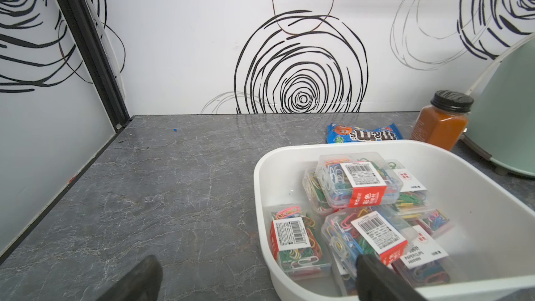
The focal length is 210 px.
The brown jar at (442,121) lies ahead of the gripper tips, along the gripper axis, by 20.0 cm.
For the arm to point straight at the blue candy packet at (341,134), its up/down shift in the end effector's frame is 6.3 cm down.
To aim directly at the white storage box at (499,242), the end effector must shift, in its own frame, down.
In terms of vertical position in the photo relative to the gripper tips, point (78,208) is further up.
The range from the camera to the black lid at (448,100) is 27.1 cm.
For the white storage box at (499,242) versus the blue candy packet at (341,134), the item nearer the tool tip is the white storage box.
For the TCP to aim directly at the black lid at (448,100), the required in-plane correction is 25.0 cm right and 1.6 cm up.
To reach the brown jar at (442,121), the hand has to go right.
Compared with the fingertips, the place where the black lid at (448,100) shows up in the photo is higher.
